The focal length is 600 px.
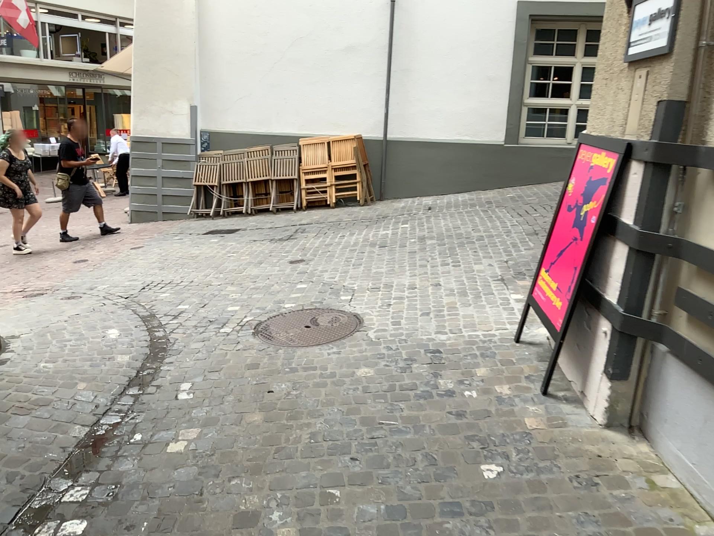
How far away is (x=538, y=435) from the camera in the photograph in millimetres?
2611

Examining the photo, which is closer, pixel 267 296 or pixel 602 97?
pixel 602 97

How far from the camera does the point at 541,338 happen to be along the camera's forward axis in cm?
366

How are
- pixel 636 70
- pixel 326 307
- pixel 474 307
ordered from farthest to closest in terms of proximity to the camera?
1. pixel 326 307
2. pixel 474 307
3. pixel 636 70

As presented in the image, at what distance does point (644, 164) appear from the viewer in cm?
249

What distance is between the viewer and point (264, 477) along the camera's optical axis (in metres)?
2.42

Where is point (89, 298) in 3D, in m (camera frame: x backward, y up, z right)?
(-4.82, -0.25, -2.12)

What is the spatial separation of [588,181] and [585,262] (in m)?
0.41

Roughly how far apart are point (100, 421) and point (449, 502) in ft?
5.69

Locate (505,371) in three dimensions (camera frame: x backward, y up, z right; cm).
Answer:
(-323, -56, 83)

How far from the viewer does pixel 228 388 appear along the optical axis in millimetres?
3238

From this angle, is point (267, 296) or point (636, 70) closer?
point (636, 70)

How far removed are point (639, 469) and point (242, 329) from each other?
8.64ft

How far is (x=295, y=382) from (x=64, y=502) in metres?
1.28

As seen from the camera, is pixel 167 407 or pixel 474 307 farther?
pixel 474 307

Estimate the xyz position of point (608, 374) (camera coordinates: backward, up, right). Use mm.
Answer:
(-2617, -464, 1129)

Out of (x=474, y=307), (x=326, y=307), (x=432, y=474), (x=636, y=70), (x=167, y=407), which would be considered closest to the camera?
(x=432, y=474)

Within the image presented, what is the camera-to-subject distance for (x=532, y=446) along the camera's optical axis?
2.53 meters

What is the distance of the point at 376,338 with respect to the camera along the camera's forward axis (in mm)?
3820

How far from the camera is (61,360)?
3521mm

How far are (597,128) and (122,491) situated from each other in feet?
9.19

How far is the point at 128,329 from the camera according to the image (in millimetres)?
4152

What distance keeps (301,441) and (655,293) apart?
1637 mm
